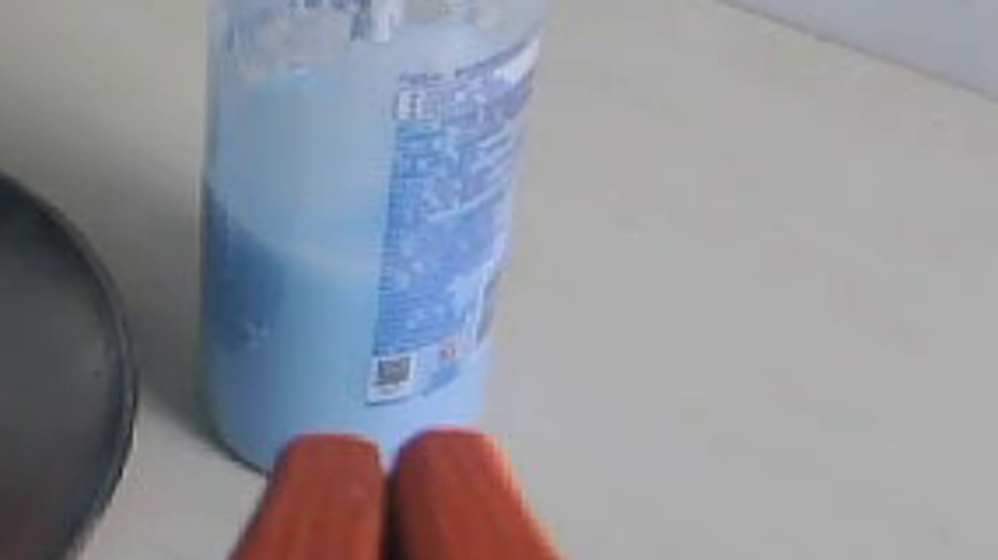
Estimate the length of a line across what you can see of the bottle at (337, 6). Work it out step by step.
Real size ≈ 8.2 cm
Edge pixels: (215, 4), (544, 11)
Apparent size = √((544 − 215)² + (11 − 4)²) = 329 px
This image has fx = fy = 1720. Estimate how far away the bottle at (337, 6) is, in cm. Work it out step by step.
Depth = focal length × real size / apparent size = 1720 × 8.2 / 329 = 42.9 cm
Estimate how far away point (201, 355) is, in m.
0.513
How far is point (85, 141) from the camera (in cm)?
61.8
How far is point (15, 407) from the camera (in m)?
0.514
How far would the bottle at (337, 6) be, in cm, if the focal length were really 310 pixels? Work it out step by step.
Depth = focal length × real size / apparent size = 310 × 8.2 / 329 = 7.7 cm
